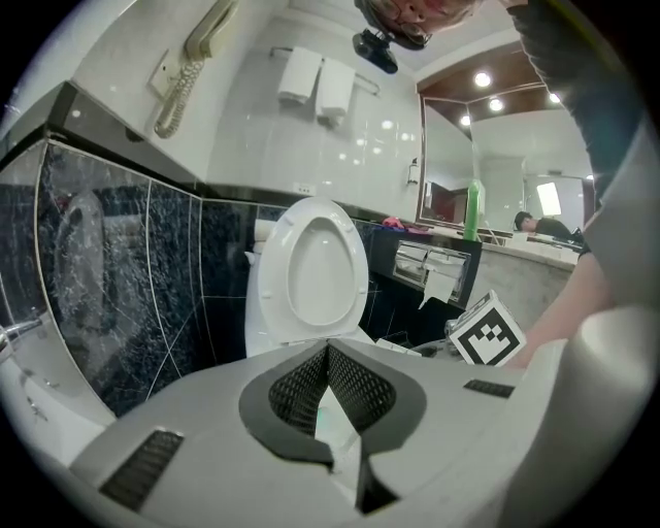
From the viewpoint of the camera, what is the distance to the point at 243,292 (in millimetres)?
629

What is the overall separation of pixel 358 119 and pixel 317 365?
98.4cm

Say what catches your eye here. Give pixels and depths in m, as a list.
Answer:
- toilet [308, 273]: 0.481 m

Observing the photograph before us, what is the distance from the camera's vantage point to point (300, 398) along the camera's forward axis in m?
0.071

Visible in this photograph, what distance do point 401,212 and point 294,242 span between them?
29.82 inches

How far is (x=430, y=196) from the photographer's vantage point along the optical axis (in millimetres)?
889

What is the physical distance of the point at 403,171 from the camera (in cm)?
81.3

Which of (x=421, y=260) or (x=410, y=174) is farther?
(x=410, y=174)

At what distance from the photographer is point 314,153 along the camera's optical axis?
1.988 feet

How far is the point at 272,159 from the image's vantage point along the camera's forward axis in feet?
1.805

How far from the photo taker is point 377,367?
67 mm

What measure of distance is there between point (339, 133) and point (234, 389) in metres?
0.882

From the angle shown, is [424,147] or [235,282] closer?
[235,282]

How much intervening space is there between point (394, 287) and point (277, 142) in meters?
1.038

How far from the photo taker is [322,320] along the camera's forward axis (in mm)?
460

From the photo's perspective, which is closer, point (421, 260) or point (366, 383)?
point (366, 383)

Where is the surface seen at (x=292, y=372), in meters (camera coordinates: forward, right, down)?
(0.068, -0.017, 0.057)

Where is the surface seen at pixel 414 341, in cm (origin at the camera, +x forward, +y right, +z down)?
(107.0, 71.2, 66.3)
